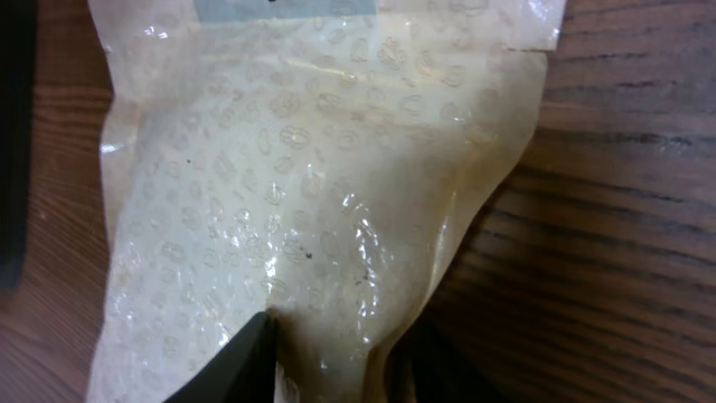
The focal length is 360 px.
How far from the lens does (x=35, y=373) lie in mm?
234

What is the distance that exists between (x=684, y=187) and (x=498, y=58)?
0.049 m

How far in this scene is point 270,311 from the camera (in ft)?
0.307

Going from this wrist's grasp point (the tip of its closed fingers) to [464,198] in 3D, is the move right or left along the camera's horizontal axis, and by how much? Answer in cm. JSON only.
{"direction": "right", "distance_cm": 2.7}

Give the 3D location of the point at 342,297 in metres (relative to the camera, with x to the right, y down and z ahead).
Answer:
(-0.003, 0.023, 0.086)

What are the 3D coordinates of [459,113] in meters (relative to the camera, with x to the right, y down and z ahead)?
(0.026, -0.021, 0.090)

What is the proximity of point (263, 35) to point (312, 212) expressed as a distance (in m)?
0.061

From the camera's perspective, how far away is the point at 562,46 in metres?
0.088

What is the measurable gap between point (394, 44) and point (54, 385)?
0.915 feet

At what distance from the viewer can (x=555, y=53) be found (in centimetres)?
8.9

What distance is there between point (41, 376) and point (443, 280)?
0.272 m

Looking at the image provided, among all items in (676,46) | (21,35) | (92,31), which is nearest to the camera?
(676,46)

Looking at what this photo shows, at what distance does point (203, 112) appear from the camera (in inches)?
4.32

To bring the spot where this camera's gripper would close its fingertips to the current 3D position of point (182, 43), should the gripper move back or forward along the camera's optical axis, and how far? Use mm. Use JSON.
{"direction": "forward", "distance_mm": 35}

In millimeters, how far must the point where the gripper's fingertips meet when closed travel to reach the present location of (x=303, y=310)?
15

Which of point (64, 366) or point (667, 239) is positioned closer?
point (667, 239)

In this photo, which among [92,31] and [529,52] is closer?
[529,52]

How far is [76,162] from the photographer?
20.7 centimetres

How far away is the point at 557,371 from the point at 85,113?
24.8 cm

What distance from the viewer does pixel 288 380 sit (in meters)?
0.093

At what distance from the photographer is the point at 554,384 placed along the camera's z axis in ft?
0.294

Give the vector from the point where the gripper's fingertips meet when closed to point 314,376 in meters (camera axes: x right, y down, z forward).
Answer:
(-0.010, 0.009, -0.006)

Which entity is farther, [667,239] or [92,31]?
[92,31]

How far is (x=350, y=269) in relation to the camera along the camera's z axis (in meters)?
0.086

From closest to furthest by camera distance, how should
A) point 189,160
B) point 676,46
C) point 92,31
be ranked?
point 676,46, point 189,160, point 92,31

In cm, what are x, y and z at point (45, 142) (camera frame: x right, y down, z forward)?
(-19.4, -3.6, 22.6)
